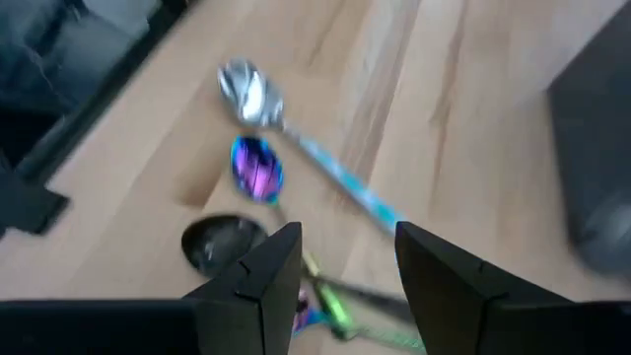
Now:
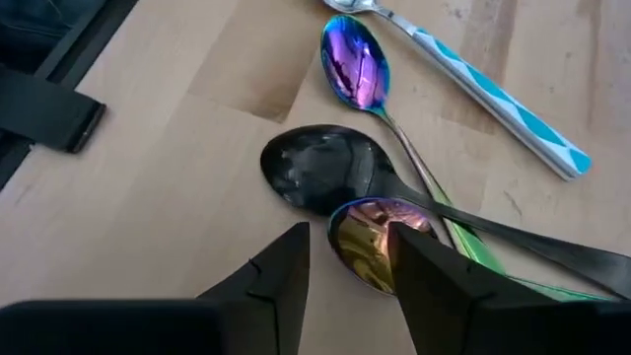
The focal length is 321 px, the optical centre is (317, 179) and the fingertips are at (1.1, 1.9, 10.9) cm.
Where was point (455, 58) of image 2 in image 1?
[331, 163]
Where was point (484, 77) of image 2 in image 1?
[350, 177]
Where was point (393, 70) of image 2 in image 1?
[287, 171]
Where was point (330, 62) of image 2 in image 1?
[235, 169]
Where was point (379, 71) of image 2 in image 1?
[270, 175]
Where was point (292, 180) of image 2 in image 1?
[206, 256]
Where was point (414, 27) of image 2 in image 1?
[304, 137]
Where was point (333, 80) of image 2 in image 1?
[237, 181]
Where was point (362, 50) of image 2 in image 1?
[258, 160]
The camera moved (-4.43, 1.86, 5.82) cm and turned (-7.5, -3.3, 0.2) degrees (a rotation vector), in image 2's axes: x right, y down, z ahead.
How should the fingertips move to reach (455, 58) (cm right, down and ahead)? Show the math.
In image 1: (331, 163)
Lens distortion: small
Corrected for the turn = (331, 163) rotated by (7.5, 3.3, -0.2) degrees = (350, 120)
Parallax in x = 350 - 455 = -105 px
Pixels from centre = 350 - 317 = 33 px
Depth = (focal length * move right - pixels from centre * move ahead) / parallax = (321 * (-4.43) - 33 * 5.82) / (-105) = (-1422.03 - 192.06) / (-105) = -1614.09 / (-105) = 15.4 cm
Right of the camera = (x - centre x) * depth / focal length = (455 - 317) * 15.4 / 321 = 6.6 cm
Down from the camera = (y - centre y) * depth / focal length = (58 - 179) * 15.4 / 321 = -5.8 cm
From the fingertips = (right, down, depth) - fingertips = (6.6, -5.8, 15.4) - (1.1, 1.9, 10.9) = (5.5, -7.7, 4.5) cm
Between the fingers? no
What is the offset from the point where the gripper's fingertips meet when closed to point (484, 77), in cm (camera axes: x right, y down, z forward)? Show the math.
In image 1: (350, 177)
Lens distortion: small
Corrected for the turn = (350, 177) rotated by (7.5, 3.3, -0.2) degrees = (369, 134)
Parallax in x = 369 - 484 = -115 px
Pixels from centre = 369 - 317 = 52 px
Depth = (focal length * move right - pixels from centre * move ahead) / parallax = (321 * (-4.43) - 52 * 5.82) / (-115) = (-1422.03 - 302.64) / (-115) = -1724.67 / (-115) = 15.0 cm
Right of the camera = (x - centre x) * depth / focal length = (484 - 317) * 15.0 / 321 = 7.8 cm
Down from the camera = (y - centre y) * depth / focal length = (77 - 179) * 15.0 / 321 = -4.8 cm
From the fingertips = (right, down, depth) - fingertips = (7.8, -4.8, 15.0) - (1.1, 1.9, 10.9) = (6.7, -6.7, 4.1) cm
Between the fingers? no
